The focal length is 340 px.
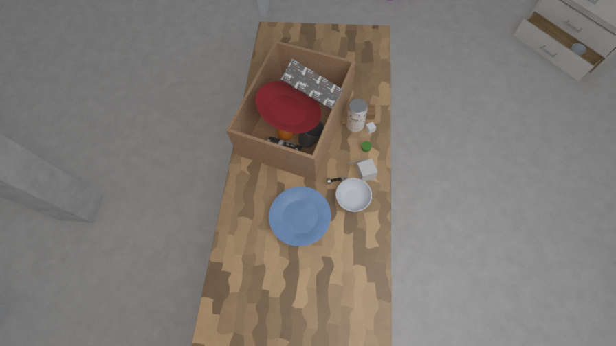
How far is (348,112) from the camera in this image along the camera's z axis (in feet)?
3.86

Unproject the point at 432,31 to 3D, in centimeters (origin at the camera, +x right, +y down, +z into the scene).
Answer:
(87.5, -99.0, 241.6)

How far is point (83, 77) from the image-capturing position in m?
2.39

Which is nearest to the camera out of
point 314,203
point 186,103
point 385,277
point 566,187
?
point 385,277

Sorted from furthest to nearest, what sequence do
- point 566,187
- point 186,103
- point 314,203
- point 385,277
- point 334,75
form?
point 186,103 > point 566,187 > point 334,75 > point 314,203 > point 385,277

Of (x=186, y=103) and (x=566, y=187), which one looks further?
(x=186, y=103)

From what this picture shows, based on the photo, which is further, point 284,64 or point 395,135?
point 395,135

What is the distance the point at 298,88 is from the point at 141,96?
165.0 cm

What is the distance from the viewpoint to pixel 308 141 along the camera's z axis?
115.5 centimetres

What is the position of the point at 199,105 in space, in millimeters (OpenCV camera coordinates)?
(-711, -442, 2248)

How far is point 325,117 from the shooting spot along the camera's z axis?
1.29 metres

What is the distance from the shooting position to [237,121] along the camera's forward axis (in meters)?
1.12

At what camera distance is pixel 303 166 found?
1111 millimetres

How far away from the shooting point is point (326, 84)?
108.3cm

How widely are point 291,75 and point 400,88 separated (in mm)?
1355

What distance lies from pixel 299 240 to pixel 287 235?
0.04m

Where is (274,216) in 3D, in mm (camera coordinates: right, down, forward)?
(-109, 143, 1127)

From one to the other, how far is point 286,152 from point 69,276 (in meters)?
1.54

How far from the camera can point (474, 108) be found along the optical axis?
2.14 metres

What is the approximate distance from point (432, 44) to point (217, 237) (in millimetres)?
2013

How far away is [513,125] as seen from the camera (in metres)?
2.08

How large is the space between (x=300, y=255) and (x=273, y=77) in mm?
669
